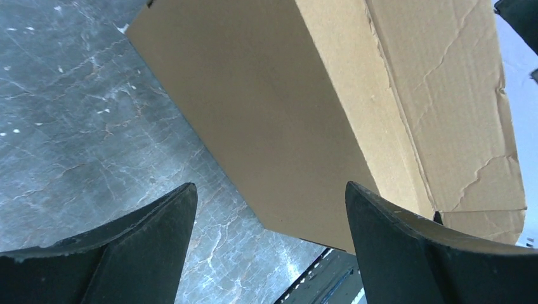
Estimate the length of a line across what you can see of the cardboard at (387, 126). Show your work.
Real span ≈ 25.8 cm
Edges: (192, 126), (511, 126)
Span in the image = 511 - 192 = 319 px
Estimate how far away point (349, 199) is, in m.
0.136
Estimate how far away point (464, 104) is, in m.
0.181
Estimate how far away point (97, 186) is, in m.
0.229
